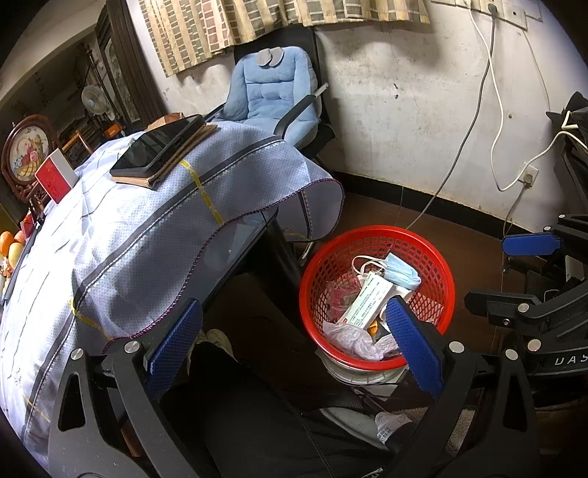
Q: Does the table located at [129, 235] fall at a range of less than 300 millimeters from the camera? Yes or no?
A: Yes.
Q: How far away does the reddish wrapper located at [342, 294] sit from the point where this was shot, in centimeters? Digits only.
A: 33.3
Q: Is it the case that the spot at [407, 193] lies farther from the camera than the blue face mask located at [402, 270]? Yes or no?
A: Yes.
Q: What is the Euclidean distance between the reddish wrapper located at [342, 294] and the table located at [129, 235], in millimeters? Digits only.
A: 292
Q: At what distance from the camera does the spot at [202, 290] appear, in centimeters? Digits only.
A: 21.7
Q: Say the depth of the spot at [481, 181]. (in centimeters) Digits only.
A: 68.3
